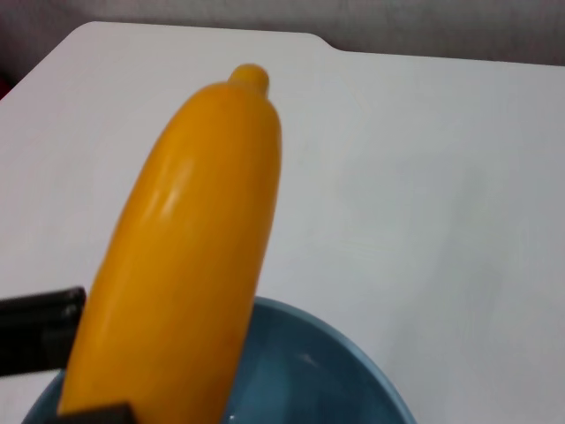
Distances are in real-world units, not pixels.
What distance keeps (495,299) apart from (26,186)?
0.408m

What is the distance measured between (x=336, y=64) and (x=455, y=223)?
0.206 metres

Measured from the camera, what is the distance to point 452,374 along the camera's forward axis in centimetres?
30.3

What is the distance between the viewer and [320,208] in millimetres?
400

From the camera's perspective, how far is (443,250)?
35.0 cm

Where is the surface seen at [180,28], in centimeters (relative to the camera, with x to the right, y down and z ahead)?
(-12.0, -20.5, 59.7)

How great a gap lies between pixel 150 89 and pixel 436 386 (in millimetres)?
397

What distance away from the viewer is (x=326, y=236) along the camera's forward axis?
0.384 m

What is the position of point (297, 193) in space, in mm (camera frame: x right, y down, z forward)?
(7, -16, 415)

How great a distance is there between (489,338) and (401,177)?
135 millimetres

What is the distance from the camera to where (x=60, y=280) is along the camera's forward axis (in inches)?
16.13

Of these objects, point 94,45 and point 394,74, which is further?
point 94,45

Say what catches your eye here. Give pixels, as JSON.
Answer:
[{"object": "banana", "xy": [190, 256]}, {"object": "bowl", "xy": [309, 372]}]

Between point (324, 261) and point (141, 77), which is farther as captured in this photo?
point (141, 77)

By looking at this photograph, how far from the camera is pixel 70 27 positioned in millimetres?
698

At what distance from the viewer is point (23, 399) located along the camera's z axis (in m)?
0.341

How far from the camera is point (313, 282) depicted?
1.196ft

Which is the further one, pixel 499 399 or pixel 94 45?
pixel 94 45
